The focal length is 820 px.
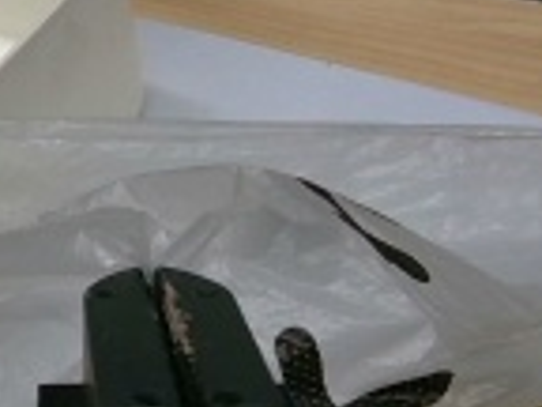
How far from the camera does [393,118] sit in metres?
0.372

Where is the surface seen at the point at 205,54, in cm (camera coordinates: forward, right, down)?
(41.8, -3.4, -7.4)

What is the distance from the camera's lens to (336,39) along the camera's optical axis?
1.458 feet

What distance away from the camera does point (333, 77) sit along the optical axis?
1.298ft

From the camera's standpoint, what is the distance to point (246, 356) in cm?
8.6

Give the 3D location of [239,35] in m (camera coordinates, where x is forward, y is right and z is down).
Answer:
(0.456, -0.019, -0.090)

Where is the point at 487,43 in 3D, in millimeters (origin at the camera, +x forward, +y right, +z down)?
(430, 98, -75)

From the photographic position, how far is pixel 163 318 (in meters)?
0.096

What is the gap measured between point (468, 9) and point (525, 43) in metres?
0.037

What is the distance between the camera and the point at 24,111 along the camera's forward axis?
298 mm

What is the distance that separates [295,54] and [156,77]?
7.5 cm

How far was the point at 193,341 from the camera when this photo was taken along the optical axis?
8.8 centimetres

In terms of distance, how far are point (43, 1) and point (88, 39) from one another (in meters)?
0.097

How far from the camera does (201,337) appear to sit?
88mm

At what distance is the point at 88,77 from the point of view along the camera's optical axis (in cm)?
32.9
